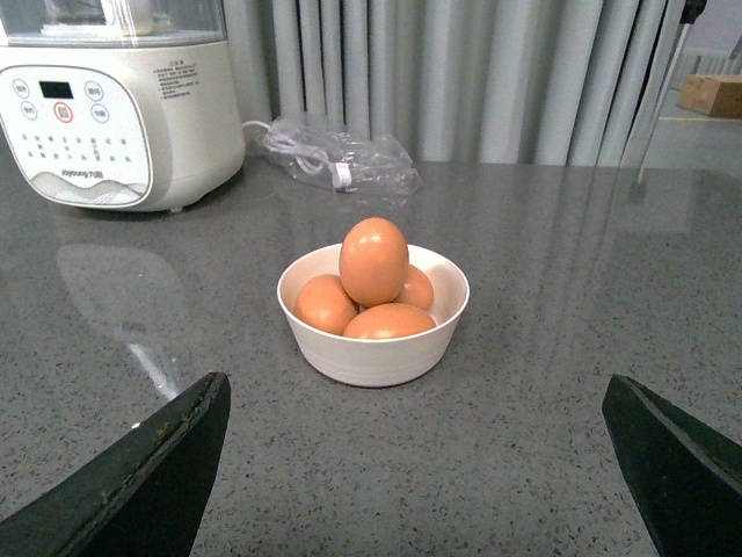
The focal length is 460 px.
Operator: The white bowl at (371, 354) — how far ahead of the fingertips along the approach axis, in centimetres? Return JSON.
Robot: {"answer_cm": 11.9}
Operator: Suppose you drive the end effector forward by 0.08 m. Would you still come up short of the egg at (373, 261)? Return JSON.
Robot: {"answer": true}
